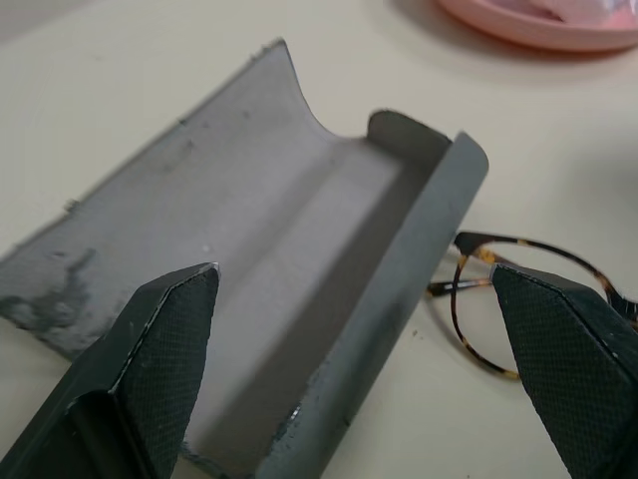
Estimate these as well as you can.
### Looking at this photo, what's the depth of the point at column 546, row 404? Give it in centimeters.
Approx. 7.9 centimeters.

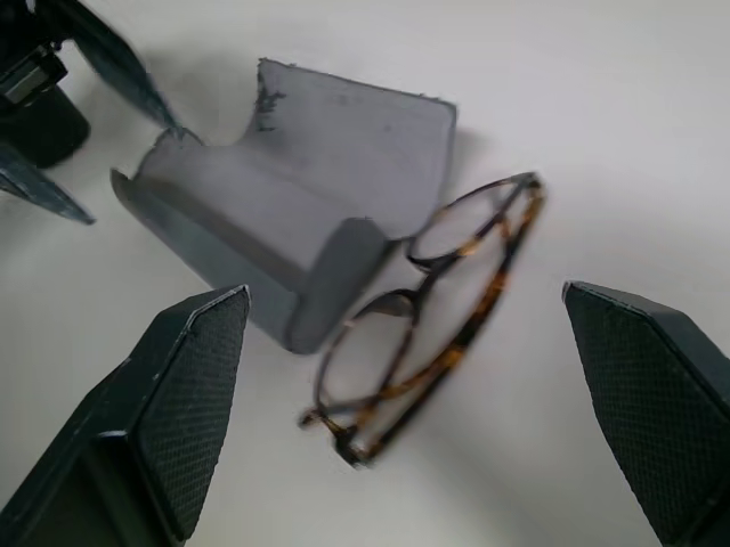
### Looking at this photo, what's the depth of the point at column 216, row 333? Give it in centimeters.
Approx. 8.1 centimeters.

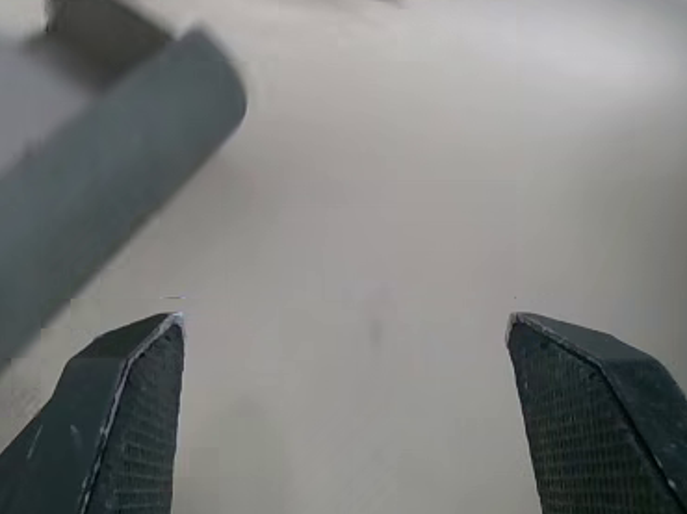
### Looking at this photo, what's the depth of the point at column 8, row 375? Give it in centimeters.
Approx. 14.0 centimeters.

